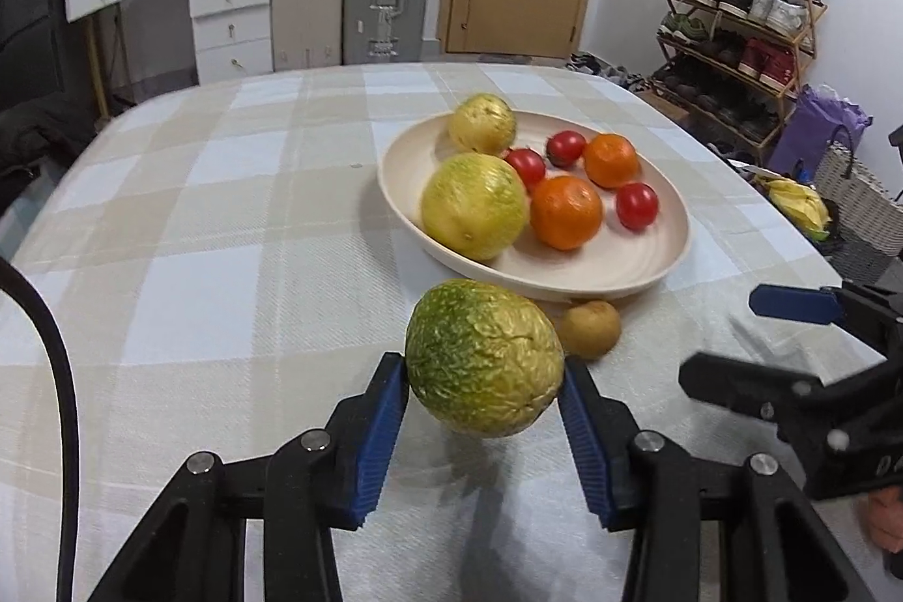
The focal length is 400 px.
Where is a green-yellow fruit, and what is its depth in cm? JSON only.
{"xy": [483, 352], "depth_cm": 10.1}
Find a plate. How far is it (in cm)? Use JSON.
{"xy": [621, 260], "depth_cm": 22.8}
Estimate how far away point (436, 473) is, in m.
0.131
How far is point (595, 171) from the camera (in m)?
0.275
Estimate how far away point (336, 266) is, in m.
0.199
